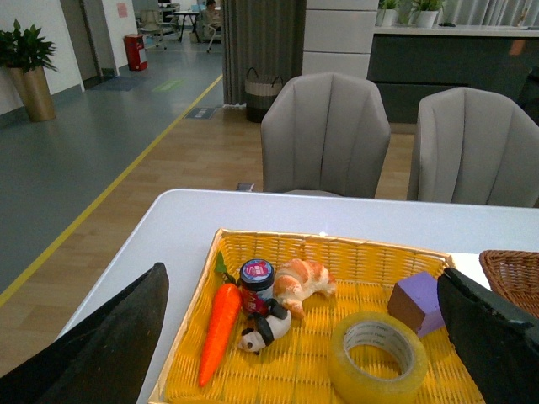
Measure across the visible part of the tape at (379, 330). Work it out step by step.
Physical size: about 11.3 cm
Edges: (328, 358), (426, 358)
Size in pixels = 426 - 328 = 98 px
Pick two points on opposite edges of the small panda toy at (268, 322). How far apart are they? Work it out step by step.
Physical size: about 7.9 cm
Edges: (239, 347), (286, 309)
Size in pixels = sqrt((286 - 239)^2 + (347 - 309)^2) = 60 px
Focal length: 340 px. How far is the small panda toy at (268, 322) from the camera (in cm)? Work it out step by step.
Distance = focal length * physical size / size in pixels = 340 * 7.9 / 60 = 44.8 cm
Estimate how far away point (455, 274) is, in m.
0.093
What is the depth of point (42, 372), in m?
0.060
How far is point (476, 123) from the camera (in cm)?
100.0
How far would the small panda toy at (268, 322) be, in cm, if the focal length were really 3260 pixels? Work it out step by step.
Distance = focal length * physical size / size in pixels = 3260 * 7.9 / 60 = 429.2 cm
